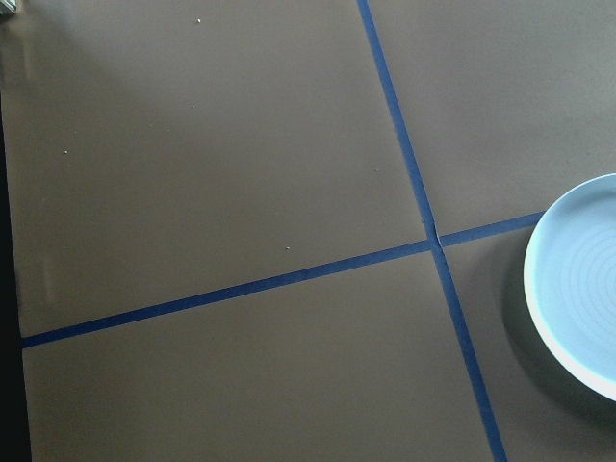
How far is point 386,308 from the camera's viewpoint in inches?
15.61

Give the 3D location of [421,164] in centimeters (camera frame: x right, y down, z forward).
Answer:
(10.5, -7.0, 41.9)

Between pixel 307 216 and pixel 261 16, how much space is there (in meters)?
0.224

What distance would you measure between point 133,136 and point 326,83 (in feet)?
0.675

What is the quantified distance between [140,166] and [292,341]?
0.234m

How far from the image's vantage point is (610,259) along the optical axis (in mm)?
374

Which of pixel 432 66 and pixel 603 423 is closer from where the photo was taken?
pixel 603 423

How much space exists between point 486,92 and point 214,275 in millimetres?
307

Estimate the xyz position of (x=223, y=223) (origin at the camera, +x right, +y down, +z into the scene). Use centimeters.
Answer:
(-8.0, -1.5, 43.4)

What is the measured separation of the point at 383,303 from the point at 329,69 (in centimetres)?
23.6

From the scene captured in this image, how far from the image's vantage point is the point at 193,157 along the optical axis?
454 millimetres

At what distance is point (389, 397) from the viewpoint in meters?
0.381

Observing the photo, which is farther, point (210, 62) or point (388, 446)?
point (210, 62)

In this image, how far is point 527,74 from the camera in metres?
0.422

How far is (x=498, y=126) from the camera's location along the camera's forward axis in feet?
1.365

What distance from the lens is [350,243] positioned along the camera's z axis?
413mm

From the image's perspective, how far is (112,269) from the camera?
0.441 metres

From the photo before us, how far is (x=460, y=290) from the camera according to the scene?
0.391 m

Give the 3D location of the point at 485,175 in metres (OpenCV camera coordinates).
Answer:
(0.160, -0.058, 0.409)

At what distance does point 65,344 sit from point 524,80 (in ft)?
1.633

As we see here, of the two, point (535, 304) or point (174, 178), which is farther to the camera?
point (174, 178)
